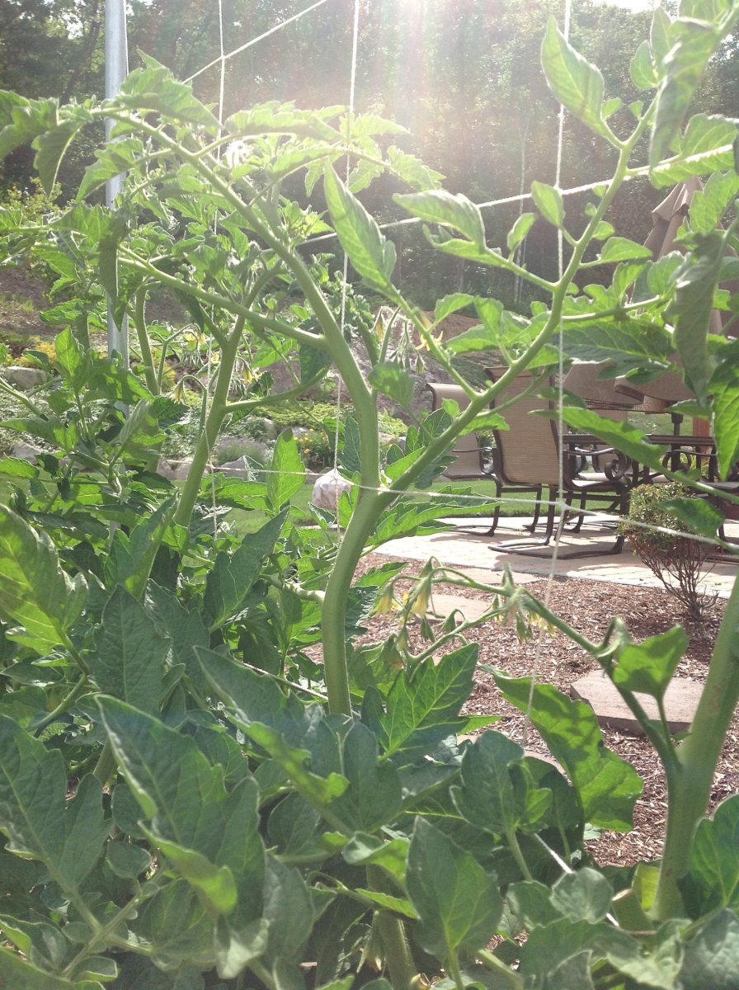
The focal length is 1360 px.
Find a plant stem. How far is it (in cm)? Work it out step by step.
Pixel: (209, 426)
Edges: (180, 525), (242, 317)
Apparent size = √((242 − 180)² + (525 − 317)²) = 217 px
True size ≈ 25.8 cm
Depth = focal length × true size / apparent size = 1360 × 25.8 / 217 = 161.7 cm
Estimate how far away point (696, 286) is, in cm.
119.9
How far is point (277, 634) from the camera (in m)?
1.605
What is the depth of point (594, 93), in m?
1.262
